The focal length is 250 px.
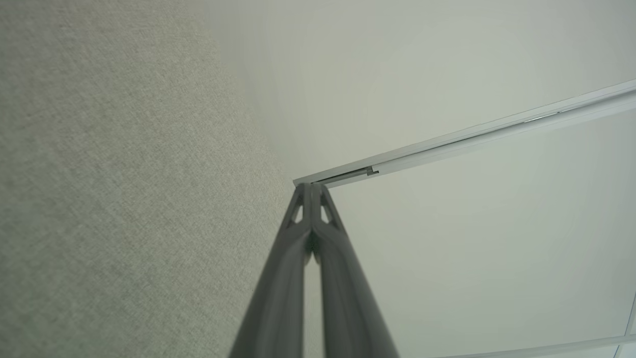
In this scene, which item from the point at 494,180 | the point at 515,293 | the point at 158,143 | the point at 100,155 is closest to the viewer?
the point at 100,155

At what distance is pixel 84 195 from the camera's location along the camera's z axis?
134 mm

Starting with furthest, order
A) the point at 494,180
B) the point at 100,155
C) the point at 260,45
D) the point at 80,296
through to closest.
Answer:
the point at 494,180 > the point at 260,45 > the point at 100,155 > the point at 80,296

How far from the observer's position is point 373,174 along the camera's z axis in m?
0.738

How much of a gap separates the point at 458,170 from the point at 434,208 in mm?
137

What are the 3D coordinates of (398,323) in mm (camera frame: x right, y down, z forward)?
(328, 589, 1017)

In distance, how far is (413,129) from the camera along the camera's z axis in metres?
0.659

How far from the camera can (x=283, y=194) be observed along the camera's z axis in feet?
1.201

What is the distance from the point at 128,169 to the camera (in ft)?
0.526

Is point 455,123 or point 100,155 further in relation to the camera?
point 455,123

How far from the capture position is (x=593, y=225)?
0.671 metres

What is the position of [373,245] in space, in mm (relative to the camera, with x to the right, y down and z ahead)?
(190, 229, 859)

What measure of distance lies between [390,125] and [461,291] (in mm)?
649

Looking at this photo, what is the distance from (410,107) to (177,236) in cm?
61.0

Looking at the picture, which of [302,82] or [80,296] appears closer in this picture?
[80,296]

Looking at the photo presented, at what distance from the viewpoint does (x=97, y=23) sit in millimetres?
164

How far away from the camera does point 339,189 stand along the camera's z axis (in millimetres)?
780

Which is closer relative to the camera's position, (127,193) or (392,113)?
(127,193)

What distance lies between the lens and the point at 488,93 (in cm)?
59.4

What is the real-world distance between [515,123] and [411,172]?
28.2 centimetres

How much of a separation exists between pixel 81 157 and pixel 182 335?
129 millimetres

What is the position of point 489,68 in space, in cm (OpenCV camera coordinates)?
(40.3, -26.1, 56.9)

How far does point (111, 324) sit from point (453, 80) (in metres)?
0.713
